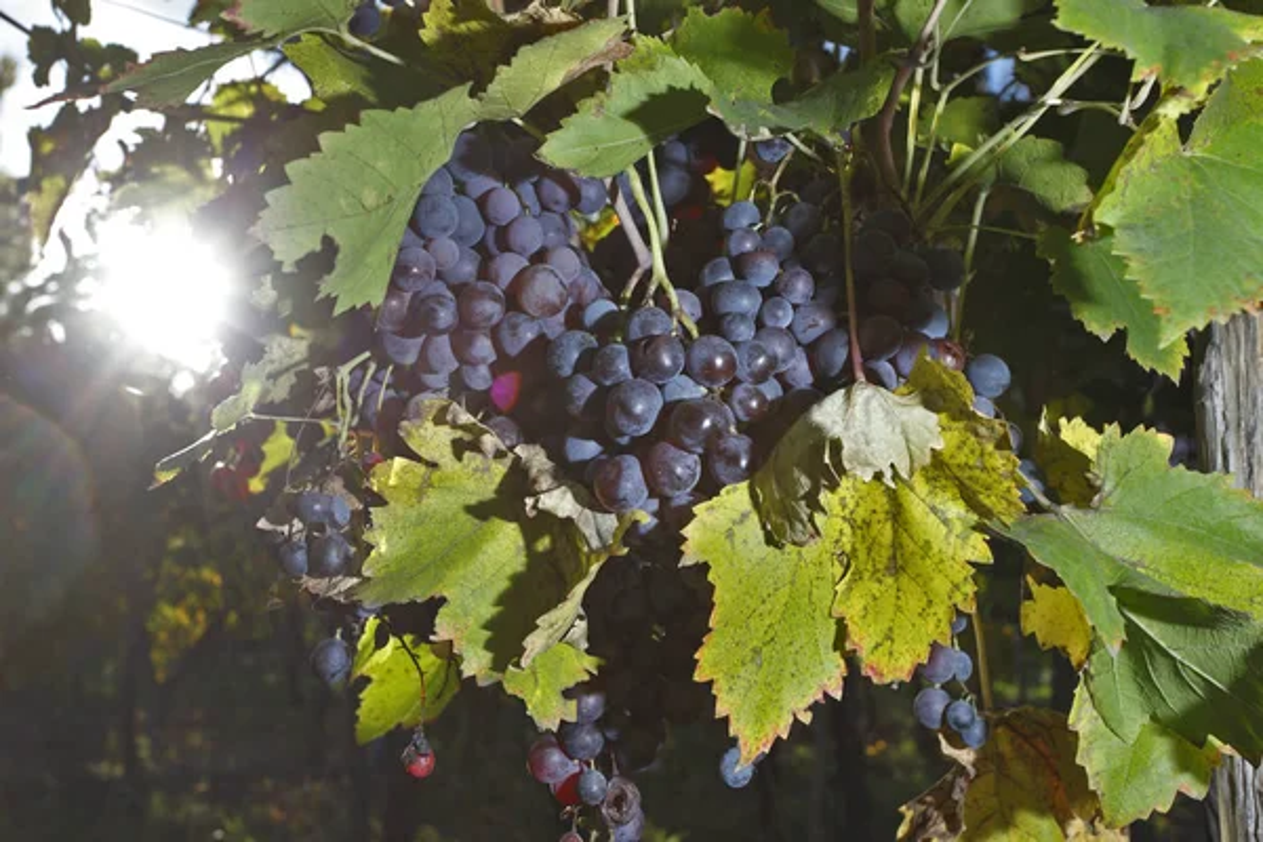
Seen from the camera, the vine leaf at x=470, y=552 lies at a depth of 59 centimetres.
The longest side of the grape stem at x=849, y=264 is approximately 8 centimetres.
For the small grape bunch at x=941, y=699 versus the green leaf at x=763, y=622, closer to the camera is the green leaf.
The scene depth at the grape stem at x=849, y=264 is 57 centimetres.
